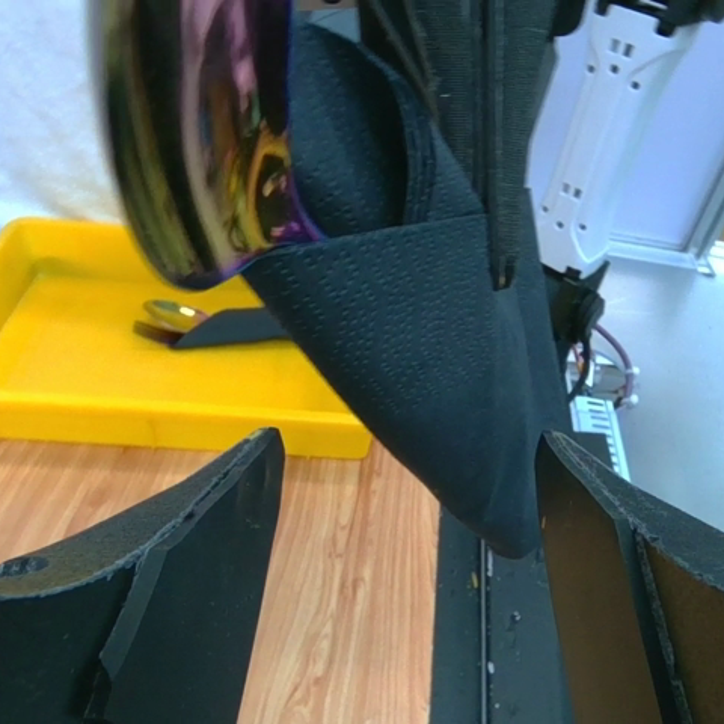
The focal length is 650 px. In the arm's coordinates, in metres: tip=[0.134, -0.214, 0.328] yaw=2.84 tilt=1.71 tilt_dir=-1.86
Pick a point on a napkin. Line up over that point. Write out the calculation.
Napkin: at (426, 288)
Spot straight below the gripper: (408, 448)
Offset right in the picture ~ -0.002 m
Offset up in the picture ~ -0.007 m (measured in the arm's xy plane; from this camera angle, the point appears above the landing spot)
Picture right, in the arm's axes = (cos(yaw), sin(yaw)) = (cos(2.84), sin(2.84)) = (-0.955, 0.297)
Picture up, in the arm's axes = (-sin(yaw), cos(yaw)) = (-0.297, -0.955)
Move = offset right * picture right + offset up * picture up = -0.002 * (-0.955, 0.297) + (-0.007) * (-0.297, -0.955) = (0.004, 0.006) m
Target = tip + move = (0.134, -0.214) + (0.004, 0.006) = (0.138, -0.208) m
Length of the move = sqrt(0.004**2 + 0.006**2) = 0.007 m
Lined up already (within 0.02 m)? 0.007 < 0.02, so yes
